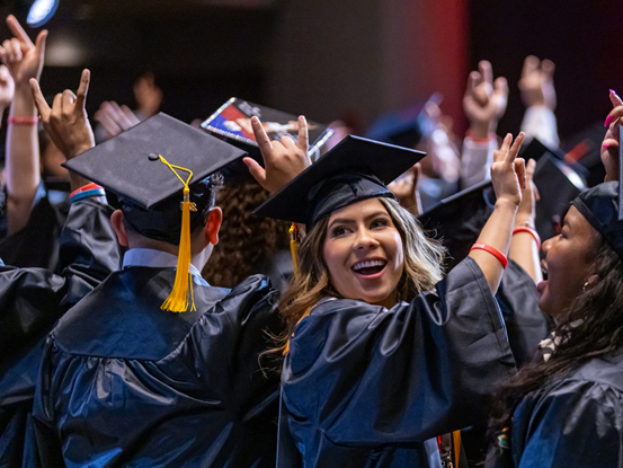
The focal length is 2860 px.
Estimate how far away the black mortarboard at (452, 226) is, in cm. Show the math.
Edges: (422, 228), (494, 192)
Actual span ≈ 15.2 cm
Apparent span = √((494 − 422)² + (228 − 192)²) = 80 px
Distance = focal length × actual span / apparent span = 2860 × 15.2 / 80 = 543.4 cm
